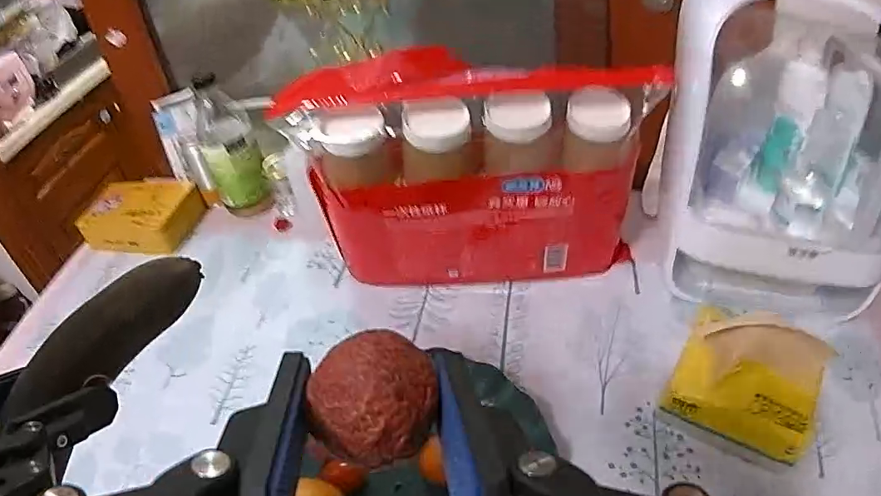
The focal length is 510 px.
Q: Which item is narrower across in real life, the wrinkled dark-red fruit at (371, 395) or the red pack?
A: wrinkled dark-red fruit
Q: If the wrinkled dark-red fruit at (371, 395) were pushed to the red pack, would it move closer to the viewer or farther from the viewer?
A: farther
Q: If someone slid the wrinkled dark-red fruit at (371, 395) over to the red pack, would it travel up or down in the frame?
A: up
